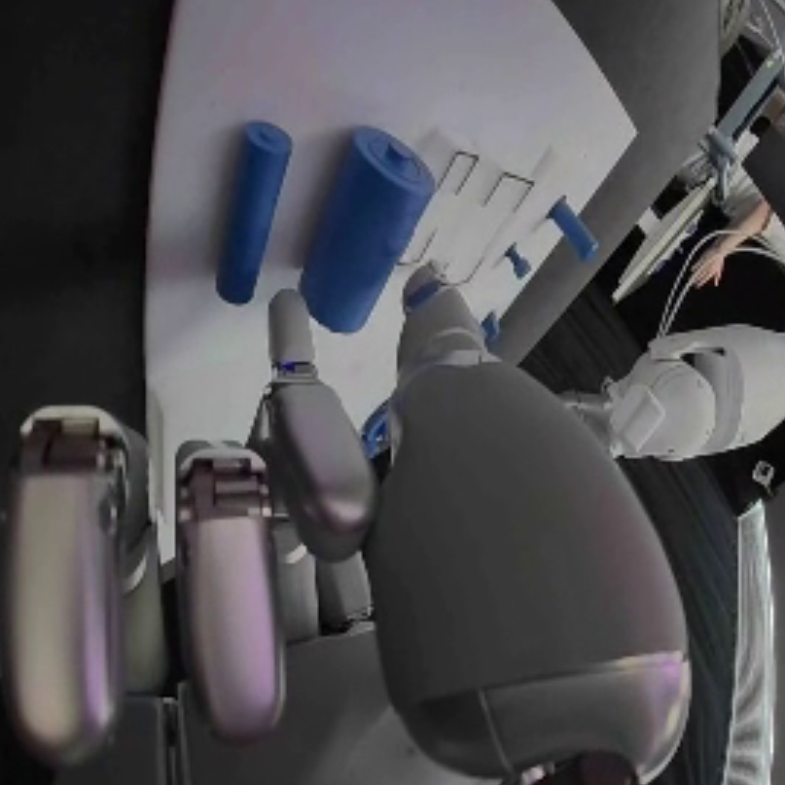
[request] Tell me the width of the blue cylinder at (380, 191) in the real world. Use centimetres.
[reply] It measures about 3.2 cm.
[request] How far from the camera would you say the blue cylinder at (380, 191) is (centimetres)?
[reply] Roughly 11.8 cm from the viewpoint.
